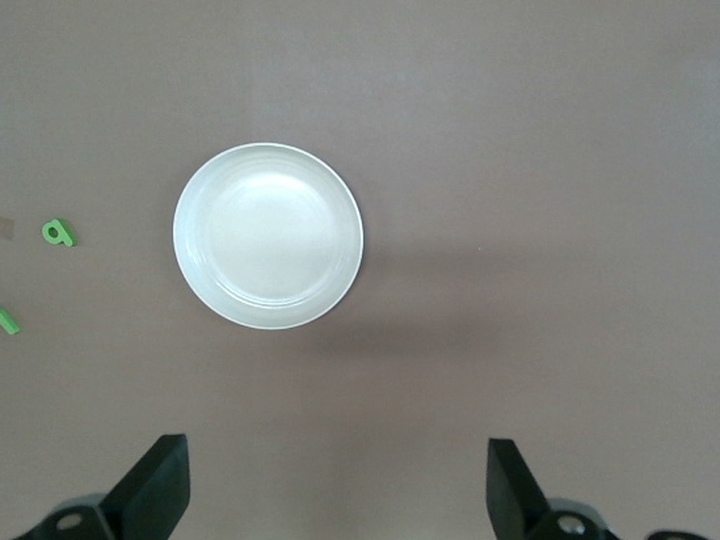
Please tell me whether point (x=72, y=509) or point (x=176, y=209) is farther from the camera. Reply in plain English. My answer is point (x=176, y=209).
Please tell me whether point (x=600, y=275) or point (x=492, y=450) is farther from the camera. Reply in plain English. My answer is point (x=600, y=275).
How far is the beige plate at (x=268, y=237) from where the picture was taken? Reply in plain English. Roughly 21.8 inches.
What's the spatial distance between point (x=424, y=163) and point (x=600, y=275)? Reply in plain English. It comes to 9.2 inches.
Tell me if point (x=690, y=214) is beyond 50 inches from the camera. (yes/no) No
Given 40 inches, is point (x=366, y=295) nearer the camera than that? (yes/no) Yes
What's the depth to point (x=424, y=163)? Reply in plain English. Looks like 21.1 inches.
